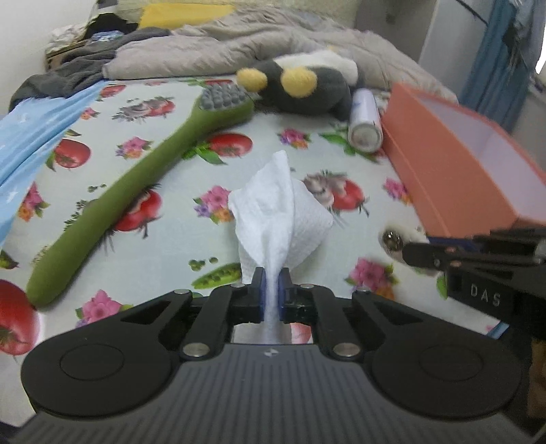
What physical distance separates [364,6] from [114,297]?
7.771 ft

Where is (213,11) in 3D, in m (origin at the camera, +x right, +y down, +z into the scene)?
(-0.389, -1.339, 1.261)

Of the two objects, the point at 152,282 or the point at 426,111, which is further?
the point at 426,111

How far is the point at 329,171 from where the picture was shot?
350 millimetres

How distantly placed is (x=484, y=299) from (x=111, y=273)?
278 millimetres

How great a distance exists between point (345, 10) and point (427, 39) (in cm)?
68.3

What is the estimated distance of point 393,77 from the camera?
2.245ft

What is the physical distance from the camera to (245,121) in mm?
415

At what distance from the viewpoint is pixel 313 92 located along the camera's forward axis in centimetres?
37.4

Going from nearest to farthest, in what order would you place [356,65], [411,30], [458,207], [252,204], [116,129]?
[252,204], [458,207], [116,129], [356,65], [411,30]

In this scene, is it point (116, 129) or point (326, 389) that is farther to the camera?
point (116, 129)

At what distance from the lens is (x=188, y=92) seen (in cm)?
46.9

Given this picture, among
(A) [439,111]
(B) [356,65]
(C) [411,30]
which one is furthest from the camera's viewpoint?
(C) [411,30]

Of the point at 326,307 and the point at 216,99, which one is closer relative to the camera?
the point at 326,307

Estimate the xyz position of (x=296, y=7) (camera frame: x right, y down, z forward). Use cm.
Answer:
(17.4, -152.3, 141.8)

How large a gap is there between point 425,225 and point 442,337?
28.7 centimetres

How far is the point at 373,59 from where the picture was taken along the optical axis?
2.135 feet

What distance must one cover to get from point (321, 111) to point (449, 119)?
0.915 feet

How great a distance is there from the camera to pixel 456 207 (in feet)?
0.786

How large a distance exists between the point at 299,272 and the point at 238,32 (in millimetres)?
743

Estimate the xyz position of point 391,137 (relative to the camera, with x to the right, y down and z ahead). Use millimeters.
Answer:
(205, -131, 393)

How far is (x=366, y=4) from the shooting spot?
1462 millimetres

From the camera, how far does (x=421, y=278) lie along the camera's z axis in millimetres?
238
